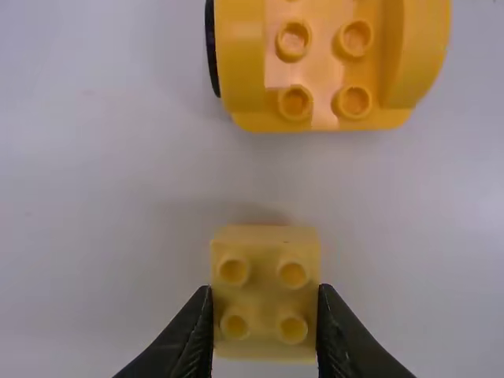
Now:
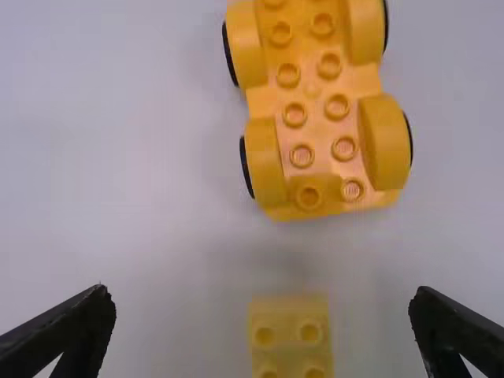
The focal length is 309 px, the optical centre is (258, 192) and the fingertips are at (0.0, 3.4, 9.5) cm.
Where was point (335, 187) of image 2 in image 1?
[331, 94]
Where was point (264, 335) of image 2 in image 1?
[234, 269]
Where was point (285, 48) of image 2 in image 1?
out of view
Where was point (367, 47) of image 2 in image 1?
out of view
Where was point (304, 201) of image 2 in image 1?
[287, 108]
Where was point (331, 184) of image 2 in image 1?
[327, 90]
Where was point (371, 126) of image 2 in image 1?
[403, 13]
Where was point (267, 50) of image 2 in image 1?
out of view
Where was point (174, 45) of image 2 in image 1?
out of view
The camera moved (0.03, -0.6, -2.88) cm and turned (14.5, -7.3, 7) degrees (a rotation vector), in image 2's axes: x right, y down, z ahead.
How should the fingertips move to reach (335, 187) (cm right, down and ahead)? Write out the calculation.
Same point in image 1: (331, 94)
Lens distortion: small
Corrected for the turn = (331, 94) rotated by (-14.5, 7.3, -7) degrees = (362, 163)
Shift in x = 362 - 335 = 27 px
Pixels from centre = 362 - 258 = 104 px
Depth = (focal length × move right - pixels from centre × move ahead) / shift = (309 × 0.03 - 104 × (-2.88)) / 27 = (9.27 - (-299.52)) / 27 = 308.79 / 27 = 11.4 cm
Right of the camera = (x - centre x) × depth / focal length = (335 - 258) × 11.4 / 309 = 2.8 cm
Down from the camera = (y - centre y) × depth / focal length = (187 - 192) × 11.4 / 309 = -0.2 cm
Offset = (right, down, depth) - fingertips = (2.8, -0.2, 11.4) - (0.0, 3.4, 9.5) = (2.8, -3.6, 1.9) cm
Is that point where the fingertips would close? no
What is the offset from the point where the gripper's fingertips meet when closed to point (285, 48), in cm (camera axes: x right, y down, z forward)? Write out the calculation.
Same point in image 1: out of view, so can't triangulate
Estimated depth ≈ 11.7 cm
Right of the camera = (x - centre x) × depth / focal length = (285 - 258) × 11.7 / 309 = 1.0 cm
Down from the camera = (y - centre y) × depth / focal length = (48 - 192) × 11.7 / 309 = -5.5 cm
Offset = (right, down, depth) - fingertips = (1.0, -5.5, 11.7) - (0.0, 3.4, 9.5) = (1.0, -8.9, 2.2) cm
Is that point where the fingertips would close? no
